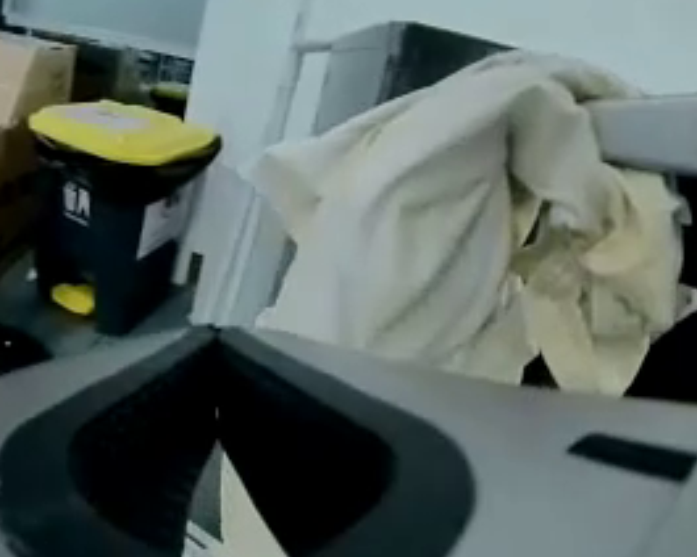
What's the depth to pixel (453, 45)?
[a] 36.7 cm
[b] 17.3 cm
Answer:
a
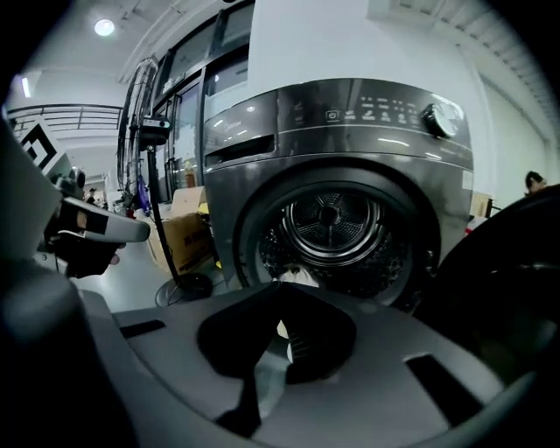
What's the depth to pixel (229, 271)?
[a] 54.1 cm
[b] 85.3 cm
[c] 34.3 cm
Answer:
c
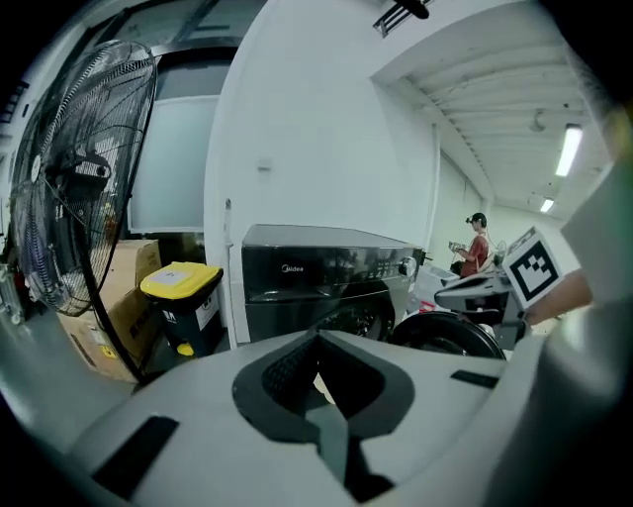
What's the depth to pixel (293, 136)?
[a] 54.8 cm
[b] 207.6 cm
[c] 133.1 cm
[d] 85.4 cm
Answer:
d
